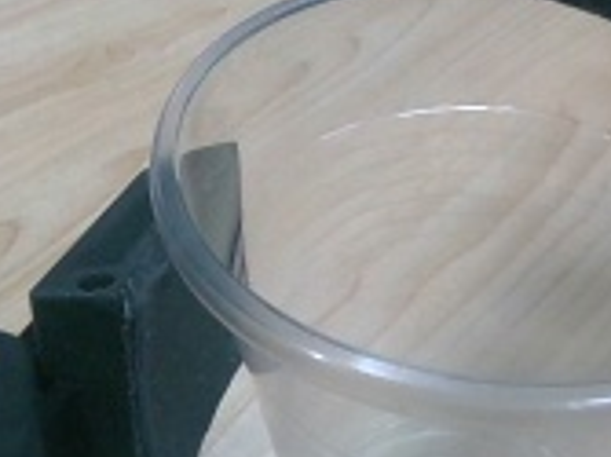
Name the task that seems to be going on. Grasping a clear container
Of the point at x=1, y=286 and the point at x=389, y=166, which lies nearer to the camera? The point at x=389, y=166
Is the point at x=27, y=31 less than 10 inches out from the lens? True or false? False
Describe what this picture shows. A clear, round, open-topped plastic container stands on a light wood-grain surface, with a black gripper part at its left side.
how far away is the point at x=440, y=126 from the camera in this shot 4.2 inches
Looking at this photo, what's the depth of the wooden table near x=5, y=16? 13.9 inches
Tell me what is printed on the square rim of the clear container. The clear container's rim is round, not square, and no print is visible on it.
